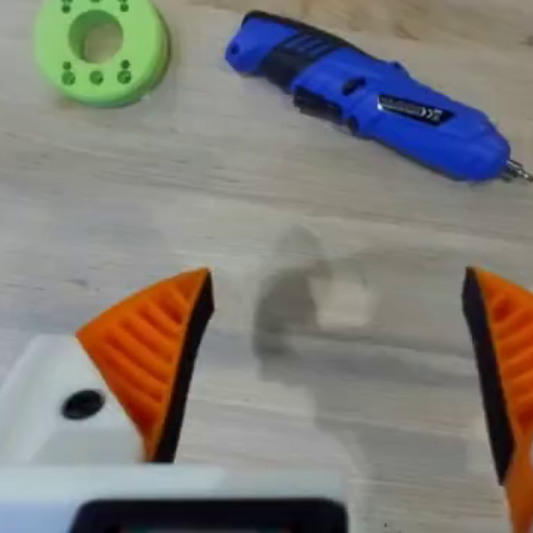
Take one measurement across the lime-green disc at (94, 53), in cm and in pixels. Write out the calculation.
True span ≈ 8.9 cm
Opposite edges: (36, 53), (168, 53)
Apparent span = 168 - 36 = 132 px
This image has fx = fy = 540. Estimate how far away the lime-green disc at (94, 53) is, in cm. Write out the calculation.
Depth = focal length × true span / apparent span = 540 × 8.9 / 132 = 36.4 cm
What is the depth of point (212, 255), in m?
0.392
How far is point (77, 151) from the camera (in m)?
0.391
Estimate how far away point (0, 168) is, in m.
0.389
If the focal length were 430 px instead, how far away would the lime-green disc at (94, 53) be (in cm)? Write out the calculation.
Depth = focal length × true span / apparent span = 430 × 8.9 / 132 = 29.0 cm
